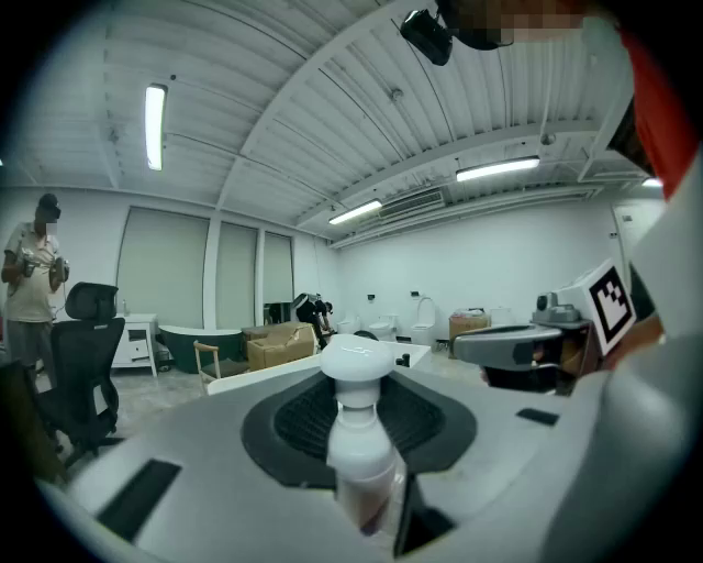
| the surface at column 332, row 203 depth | 280 cm |
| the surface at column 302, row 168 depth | 207 cm |
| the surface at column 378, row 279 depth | 397 cm |
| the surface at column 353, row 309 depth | 437 cm |
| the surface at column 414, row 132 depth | 149 cm |
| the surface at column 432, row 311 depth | 291 cm |
